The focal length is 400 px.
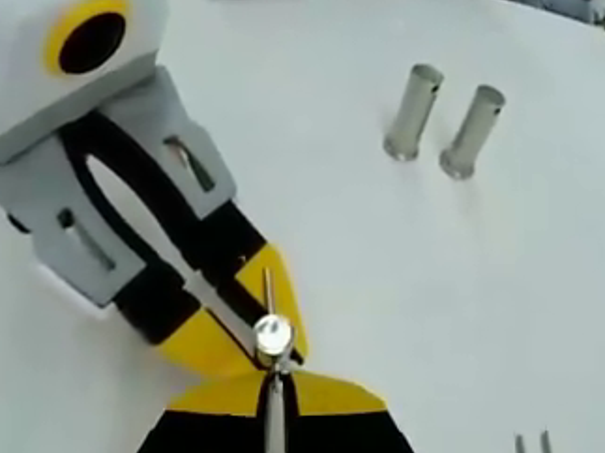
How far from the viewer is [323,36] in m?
0.340

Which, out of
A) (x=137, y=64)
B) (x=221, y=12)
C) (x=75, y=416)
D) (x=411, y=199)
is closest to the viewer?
(x=137, y=64)

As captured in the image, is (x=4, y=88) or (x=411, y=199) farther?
(x=411, y=199)

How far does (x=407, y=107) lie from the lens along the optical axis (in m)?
0.228

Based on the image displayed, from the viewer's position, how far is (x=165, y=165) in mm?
137

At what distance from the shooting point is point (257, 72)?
0.298 meters

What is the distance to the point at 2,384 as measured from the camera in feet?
0.479

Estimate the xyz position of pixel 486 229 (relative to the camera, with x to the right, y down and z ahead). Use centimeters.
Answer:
(11.6, 0.3, 23.1)

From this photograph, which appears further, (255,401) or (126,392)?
(126,392)

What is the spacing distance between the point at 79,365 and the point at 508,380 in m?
0.215

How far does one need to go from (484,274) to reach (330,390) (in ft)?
0.500

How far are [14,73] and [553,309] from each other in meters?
0.274

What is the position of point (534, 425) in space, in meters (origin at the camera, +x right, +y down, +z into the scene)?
(0.124, 0.106, 0.164)

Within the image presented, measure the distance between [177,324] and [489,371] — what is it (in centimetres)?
15.6

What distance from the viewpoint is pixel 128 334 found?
0.174 meters

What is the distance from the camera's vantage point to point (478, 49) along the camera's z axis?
365mm

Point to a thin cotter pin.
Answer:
(278, 382)

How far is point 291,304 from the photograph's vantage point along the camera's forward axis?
0.485 ft
